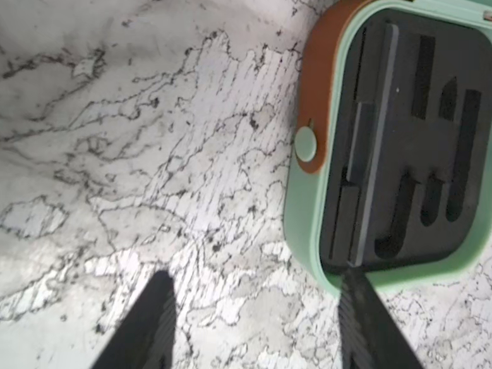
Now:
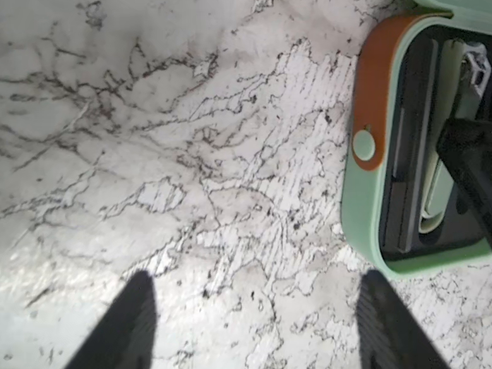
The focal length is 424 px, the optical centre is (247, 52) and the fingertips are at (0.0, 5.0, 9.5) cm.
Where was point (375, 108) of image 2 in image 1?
[317, 104]
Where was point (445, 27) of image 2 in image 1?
[404, 11]
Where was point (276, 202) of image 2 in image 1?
[189, 221]
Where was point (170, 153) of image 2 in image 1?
[45, 168]
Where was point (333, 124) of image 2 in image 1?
[261, 130]
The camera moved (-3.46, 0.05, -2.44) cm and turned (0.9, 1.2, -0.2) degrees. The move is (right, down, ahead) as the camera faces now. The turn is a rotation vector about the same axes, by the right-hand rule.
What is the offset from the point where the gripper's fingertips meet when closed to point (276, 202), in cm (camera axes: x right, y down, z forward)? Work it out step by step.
Same point in image 1: (189, 221)
Lens distortion: small
Without the rotation = (189, 221) rotated by (-0.9, -1.2, 0.2) degrees = (179, 229)
Shift in x = 179 - 276 = -97 px
Pixels from centre = 179 - 247 = -68 px
Depth = (focal length * move right - pixels from centre * move ahead) / shift = (424 * (-3.46) - (-68) * (-2.44)) / (-97) = (-1467.04 - 165.92) / (-97) = -1632.96 / (-97) = 16.8 cm
Right of the camera ~ 1.2 cm
Down from the camera ~ 5.6 cm
From the fingertips = (right, down, depth) - fingertips = (1.2, 5.6, 16.8) - (0.0, 5.0, 9.5) = (1.2, 0.6, 7.3) cm
Between the fingers? no
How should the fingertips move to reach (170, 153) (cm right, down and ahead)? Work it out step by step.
Same point in image 1: (45, 168)
Lens distortion: small
Without the rotation = (45, 168) rotated by (-0.9, -1.2, 0.2) degrees = (33, 176)
Shift in x = 33 - 170 = -137 px
Pixels from centre = 33 - 247 = -214 px
Depth = (focal length * move right - pixels from centre * move ahead) / shift = (424 * (-3.46) - (-214) * (-2.44)) / (-137) = (-1467.04 - 522.16) / (-137) = -1989.2 / (-137) = 14.5 cm
Right of the camera ~ -2.6 cm
Down from the camera ~ 3.3 cm
From the fingertips = (right, down, depth) - fingertips = (-2.6, 3.3, 14.5) - (0.0, 5.0, 9.5) = (-2.6, -1.7, 5.0) cm
Between the fingers? no
